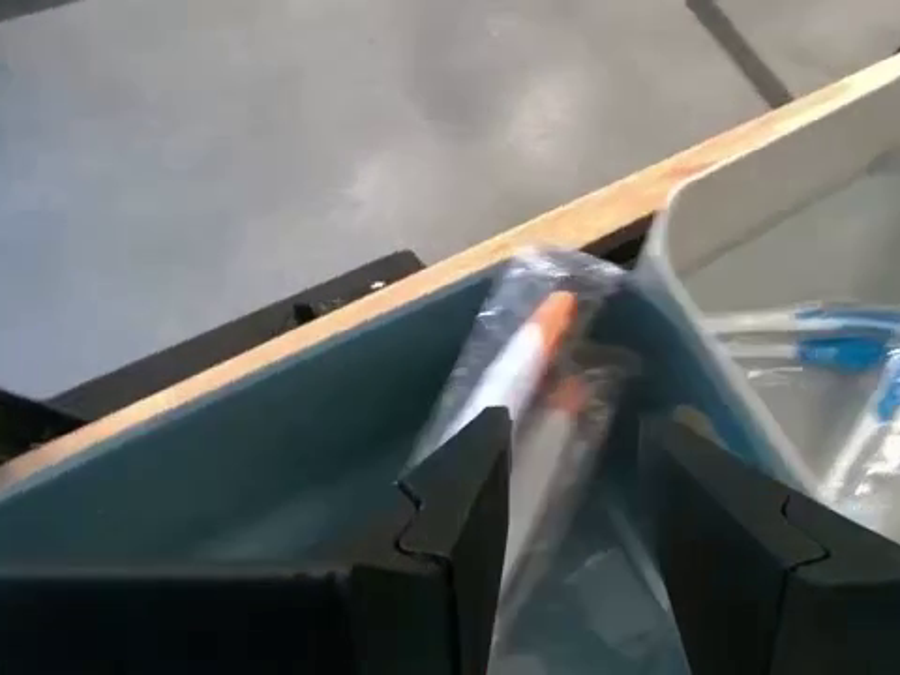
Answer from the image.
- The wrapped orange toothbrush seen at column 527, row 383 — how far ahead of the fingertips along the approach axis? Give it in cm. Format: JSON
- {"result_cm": 3.5}
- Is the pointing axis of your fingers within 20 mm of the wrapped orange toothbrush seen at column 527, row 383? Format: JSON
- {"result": true}
